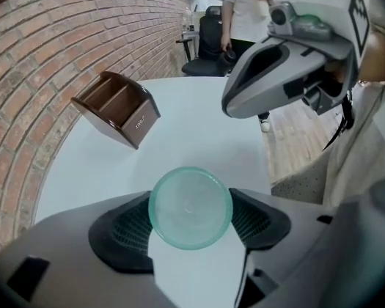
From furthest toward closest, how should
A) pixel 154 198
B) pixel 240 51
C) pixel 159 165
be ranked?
pixel 240 51, pixel 159 165, pixel 154 198

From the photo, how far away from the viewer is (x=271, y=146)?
36.22 inches

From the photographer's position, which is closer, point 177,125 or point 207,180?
point 207,180

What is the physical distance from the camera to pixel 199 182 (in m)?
0.07

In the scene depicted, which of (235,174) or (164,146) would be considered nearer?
(235,174)

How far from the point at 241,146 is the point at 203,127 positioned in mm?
87

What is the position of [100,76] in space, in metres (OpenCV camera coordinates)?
(-0.222, -0.177, 0.177)

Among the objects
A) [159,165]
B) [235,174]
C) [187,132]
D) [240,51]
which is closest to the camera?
[235,174]

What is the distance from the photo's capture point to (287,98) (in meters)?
0.07

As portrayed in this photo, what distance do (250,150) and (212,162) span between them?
76 millimetres

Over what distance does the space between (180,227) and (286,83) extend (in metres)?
0.13

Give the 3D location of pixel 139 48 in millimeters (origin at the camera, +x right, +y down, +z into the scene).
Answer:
(-354, -680, 486)

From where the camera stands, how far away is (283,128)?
985 mm

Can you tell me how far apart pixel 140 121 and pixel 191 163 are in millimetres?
128

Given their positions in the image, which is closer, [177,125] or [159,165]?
[159,165]

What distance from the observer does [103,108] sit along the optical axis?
0.505 feet

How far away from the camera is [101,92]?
0.17 m

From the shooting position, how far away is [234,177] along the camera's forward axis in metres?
0.17

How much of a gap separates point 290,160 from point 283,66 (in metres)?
1.15

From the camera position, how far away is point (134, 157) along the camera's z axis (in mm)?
207

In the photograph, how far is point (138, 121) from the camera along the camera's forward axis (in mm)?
197

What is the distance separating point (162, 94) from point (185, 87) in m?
0.07

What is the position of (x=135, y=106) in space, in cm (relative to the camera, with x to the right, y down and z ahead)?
(-12.6, -10.3, 21.0)
